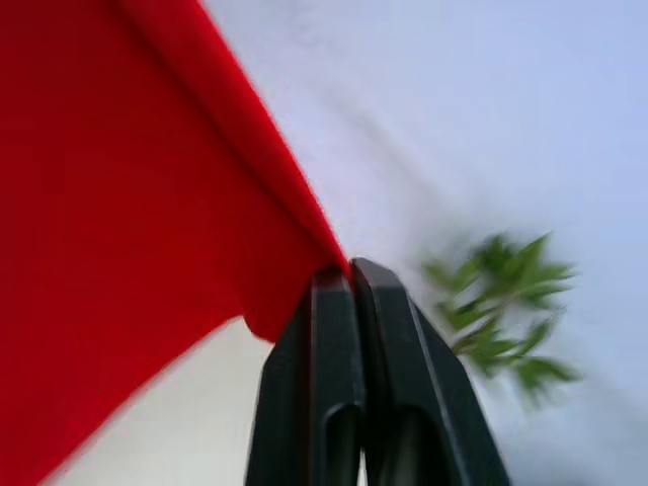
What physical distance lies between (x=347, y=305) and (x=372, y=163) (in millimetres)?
476

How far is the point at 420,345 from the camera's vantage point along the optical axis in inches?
2.50

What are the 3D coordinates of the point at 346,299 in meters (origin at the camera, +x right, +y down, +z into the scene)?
(0.004, 0.011, 0.074)

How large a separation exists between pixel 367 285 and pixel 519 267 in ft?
1.569

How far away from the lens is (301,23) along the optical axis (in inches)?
20.13

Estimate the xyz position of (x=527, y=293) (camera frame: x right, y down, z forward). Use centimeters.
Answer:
(24.8, 6.5, 48.1)

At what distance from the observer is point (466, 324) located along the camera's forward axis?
487 millimetres

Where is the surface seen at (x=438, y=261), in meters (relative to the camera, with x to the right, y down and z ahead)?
(0.156, 0.029, 0.540)

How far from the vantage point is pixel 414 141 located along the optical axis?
1.663 ft

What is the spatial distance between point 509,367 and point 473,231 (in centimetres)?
17.3

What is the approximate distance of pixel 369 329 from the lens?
0.068 m

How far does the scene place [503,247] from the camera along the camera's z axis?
1.637 ft

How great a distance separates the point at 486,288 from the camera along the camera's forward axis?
49.5cm

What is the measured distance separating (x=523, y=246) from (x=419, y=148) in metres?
0.180

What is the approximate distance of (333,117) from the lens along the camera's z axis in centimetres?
52.7

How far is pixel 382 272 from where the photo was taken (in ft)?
0.262

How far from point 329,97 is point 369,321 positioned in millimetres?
495
